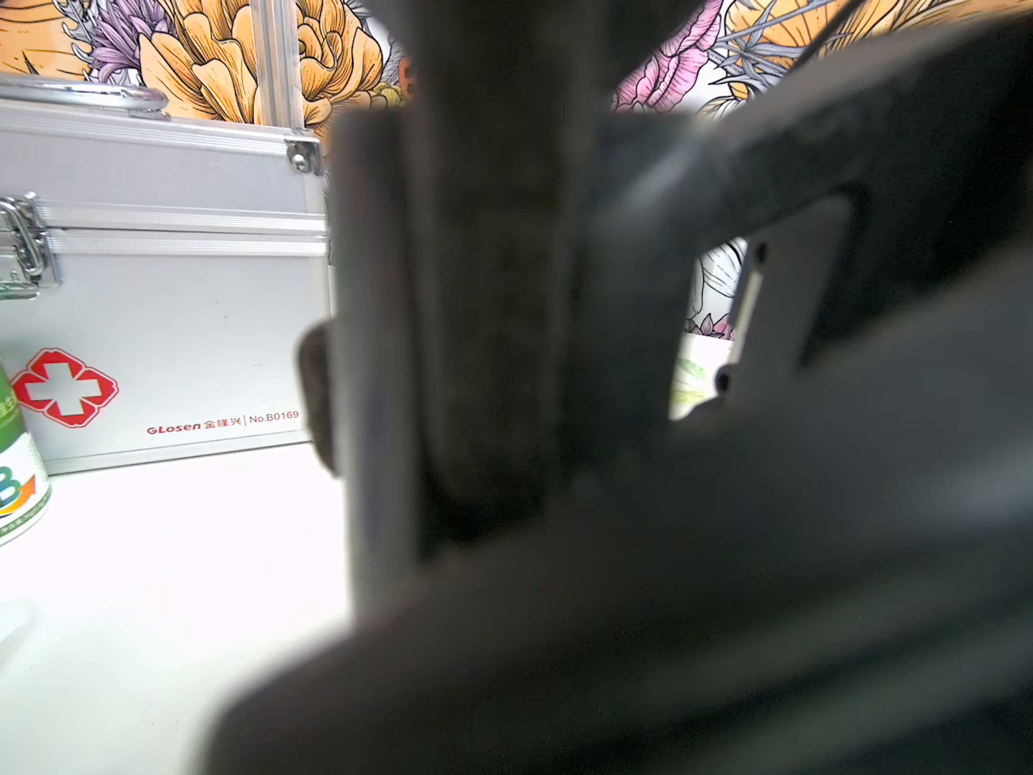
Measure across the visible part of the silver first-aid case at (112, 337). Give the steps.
Actual size ≈ 16.4 cm
Edge pixels: (100, 108), (119, 464)
Apparent size = √((119 - 100)² + (464 - 108)²) = 357 px
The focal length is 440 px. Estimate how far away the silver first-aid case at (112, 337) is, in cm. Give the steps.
Depth = focal length × actual size / apparent size = 440 × 16.4 / 357 = 20.2 cm
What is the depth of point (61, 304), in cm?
19.9
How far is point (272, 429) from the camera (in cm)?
26.1
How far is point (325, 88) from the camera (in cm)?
61.1
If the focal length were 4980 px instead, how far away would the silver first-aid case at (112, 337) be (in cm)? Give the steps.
Depth = focal length × actual size / apparent size = 4980 × 16.4 / 357 = 228.8 cm
